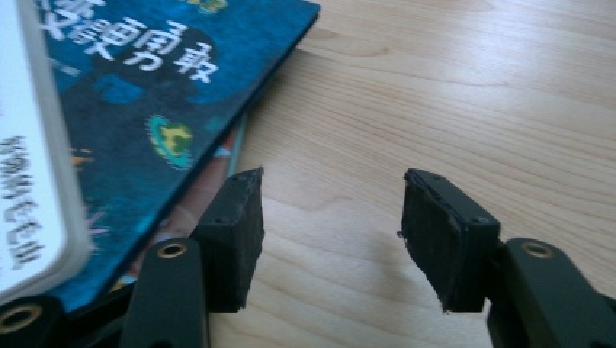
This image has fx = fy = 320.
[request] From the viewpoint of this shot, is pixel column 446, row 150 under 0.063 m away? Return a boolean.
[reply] false
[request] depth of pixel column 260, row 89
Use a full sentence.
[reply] Pixel column 260, row 89 is at a depth of 0.140 m.
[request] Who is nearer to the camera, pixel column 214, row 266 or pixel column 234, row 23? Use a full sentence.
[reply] For pixel column 214, row 266 versus pixel column 234, row 23, closer to the camera is pixel column 214, row 266.
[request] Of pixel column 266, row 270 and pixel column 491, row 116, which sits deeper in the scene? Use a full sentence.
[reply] When pixel column 266, row 270 and pixel column 491, row 116 are compared by camera distance, the farther is pixel column 491, row 116.
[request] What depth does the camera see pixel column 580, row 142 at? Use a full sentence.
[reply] Pixel column 580, row 142 appears at a camera distance of 0.143 m.
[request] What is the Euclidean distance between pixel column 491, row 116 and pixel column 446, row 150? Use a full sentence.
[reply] Pixel column 491, row 116 and pixel column 446, row 150 sit about 0.031 m from each other.
